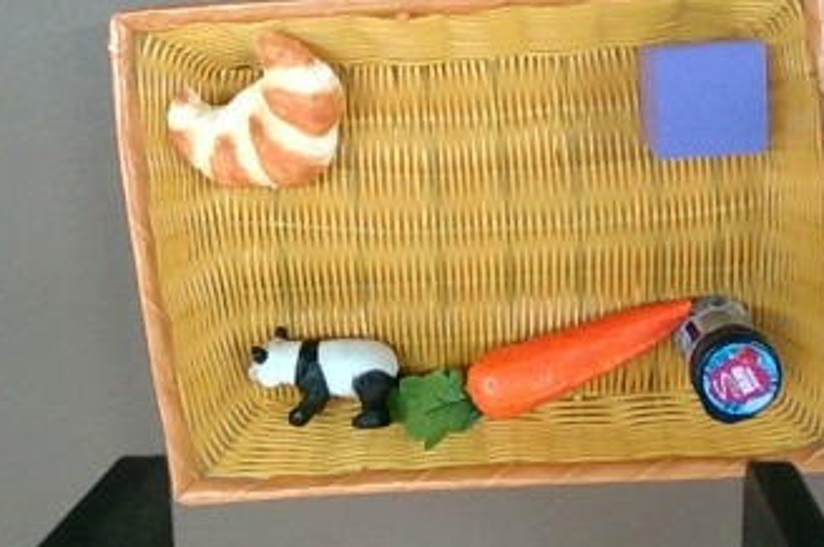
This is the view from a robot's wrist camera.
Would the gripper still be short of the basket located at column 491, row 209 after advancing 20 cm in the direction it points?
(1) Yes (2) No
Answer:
(1)
